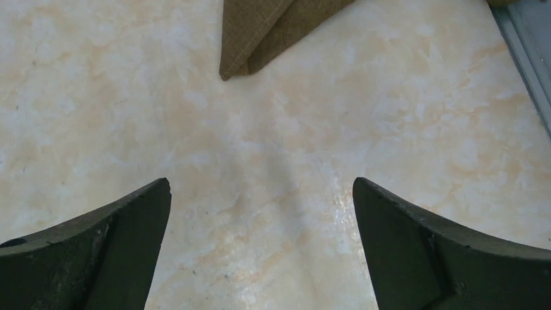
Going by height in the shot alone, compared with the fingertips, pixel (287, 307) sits lower.
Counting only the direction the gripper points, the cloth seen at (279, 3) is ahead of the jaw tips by 7.0 inches.
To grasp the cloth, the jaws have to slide right.
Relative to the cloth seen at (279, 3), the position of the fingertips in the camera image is lower.
